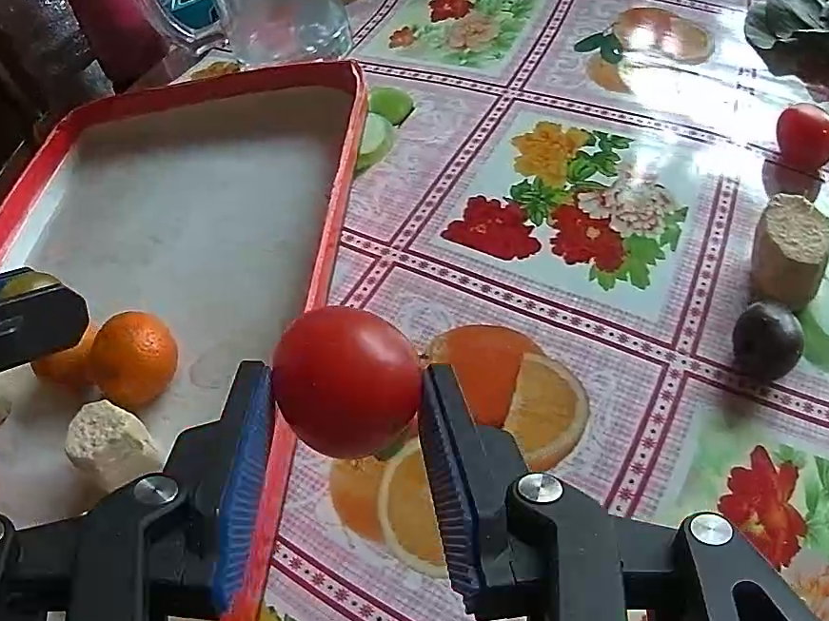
**Question:** would the red tomato @ (x=345, y=369) be more than 1 centimeter across
Return JSON.
**Answer:** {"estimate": true}

**Question:** So how far away from us is the red-rimmed white tray @ (x=196, y=202) in this picture? I need it in cm. Return JSON.
**Answer:** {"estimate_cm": 30.1}

